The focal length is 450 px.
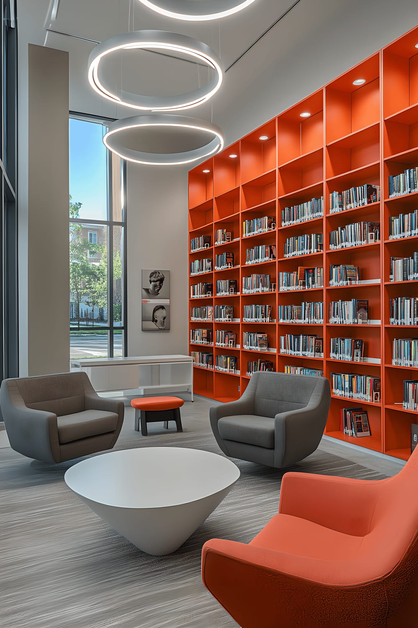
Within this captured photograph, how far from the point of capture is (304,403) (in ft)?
13.7

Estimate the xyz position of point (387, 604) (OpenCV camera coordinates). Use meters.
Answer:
(0.55, 0.90, 1.40)

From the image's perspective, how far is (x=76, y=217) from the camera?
26.1ft

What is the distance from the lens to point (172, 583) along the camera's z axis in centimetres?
235

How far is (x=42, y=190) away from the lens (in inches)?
233

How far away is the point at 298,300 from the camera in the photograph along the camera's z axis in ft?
19.8

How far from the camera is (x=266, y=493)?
11.5 feet

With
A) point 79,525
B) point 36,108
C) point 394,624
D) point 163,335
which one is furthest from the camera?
point 163,335

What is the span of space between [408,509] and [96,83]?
4.13 metres

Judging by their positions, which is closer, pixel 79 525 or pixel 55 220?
pixel 79 525

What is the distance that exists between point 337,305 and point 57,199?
3.86 meters

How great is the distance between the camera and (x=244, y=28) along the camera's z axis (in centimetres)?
548

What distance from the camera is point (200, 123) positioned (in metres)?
4.47

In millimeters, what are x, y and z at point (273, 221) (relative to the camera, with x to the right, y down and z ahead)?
(890, -1268, 6188)

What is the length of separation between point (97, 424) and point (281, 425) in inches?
66.5

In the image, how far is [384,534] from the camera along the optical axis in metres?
1.68

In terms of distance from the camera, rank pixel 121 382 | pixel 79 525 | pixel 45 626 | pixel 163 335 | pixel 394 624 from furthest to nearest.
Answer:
pixel 163 335, pixel 121 382, pixel 79 525, pixel 45 626, pixel 394 624

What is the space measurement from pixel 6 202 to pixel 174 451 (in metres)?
4.10

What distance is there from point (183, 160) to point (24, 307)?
9.07ft

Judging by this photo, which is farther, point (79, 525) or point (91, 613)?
point (79, 525)

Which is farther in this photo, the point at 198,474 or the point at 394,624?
the point at 198,474

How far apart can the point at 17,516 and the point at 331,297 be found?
378 centimetres

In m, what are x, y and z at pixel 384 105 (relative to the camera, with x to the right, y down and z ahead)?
(1.71, -2.03, 4.39)
